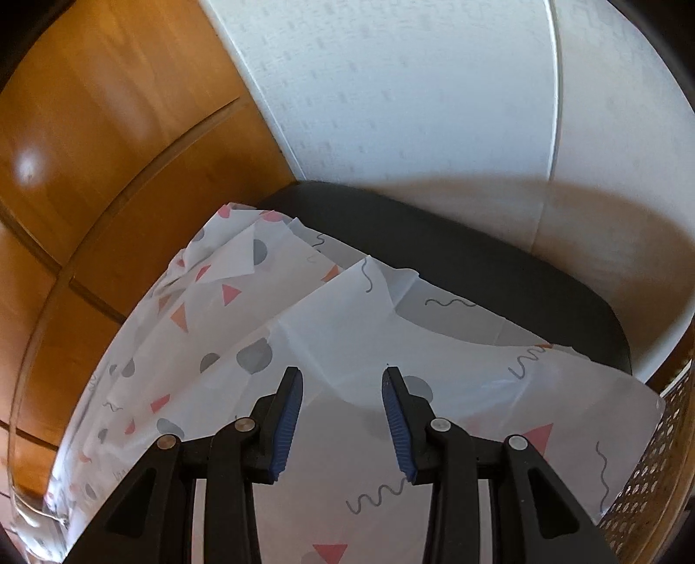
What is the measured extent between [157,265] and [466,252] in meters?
0.42

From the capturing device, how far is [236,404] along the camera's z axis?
0.19m

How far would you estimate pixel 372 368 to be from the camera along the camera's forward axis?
0.566 feet

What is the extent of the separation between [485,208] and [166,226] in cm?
42.4

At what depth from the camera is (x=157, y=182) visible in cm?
28.6

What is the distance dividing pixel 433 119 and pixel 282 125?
0.27 meters

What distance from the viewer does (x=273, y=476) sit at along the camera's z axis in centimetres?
6.4

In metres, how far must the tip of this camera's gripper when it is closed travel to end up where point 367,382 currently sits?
0.04

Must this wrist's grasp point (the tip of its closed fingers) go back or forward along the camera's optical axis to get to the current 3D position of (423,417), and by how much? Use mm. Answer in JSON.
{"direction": "back", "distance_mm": 48}

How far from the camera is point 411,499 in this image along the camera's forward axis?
0.470 ft

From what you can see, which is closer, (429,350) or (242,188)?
(429,350)

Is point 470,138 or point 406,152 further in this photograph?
point 406,152

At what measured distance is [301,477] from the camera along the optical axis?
17.3cm

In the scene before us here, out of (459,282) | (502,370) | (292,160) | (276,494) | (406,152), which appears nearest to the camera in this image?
(502,370)

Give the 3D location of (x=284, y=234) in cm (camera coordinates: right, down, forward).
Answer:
(-6.9, -8.3, 31.0)

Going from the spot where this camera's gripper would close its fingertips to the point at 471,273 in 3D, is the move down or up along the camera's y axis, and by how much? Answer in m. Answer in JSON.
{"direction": "up", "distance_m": 0.064}

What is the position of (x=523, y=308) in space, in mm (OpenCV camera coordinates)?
(153, 5, 188)

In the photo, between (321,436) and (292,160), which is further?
(292,160)

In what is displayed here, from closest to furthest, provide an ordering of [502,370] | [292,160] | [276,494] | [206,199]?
1. [502,370]
2. [276,494]
3. [206,199]
4. [292,160]

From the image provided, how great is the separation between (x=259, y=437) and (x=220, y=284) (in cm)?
24.7

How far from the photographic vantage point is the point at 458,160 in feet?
0.72

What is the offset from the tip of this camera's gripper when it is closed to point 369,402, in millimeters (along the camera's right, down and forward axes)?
(18, 34, 49)

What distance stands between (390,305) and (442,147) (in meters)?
0.17

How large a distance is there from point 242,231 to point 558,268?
361 millimetres

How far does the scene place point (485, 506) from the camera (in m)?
0.12

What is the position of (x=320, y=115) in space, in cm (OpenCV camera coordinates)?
(-2.8, -24.7, 28.9)

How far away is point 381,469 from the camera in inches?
6.36
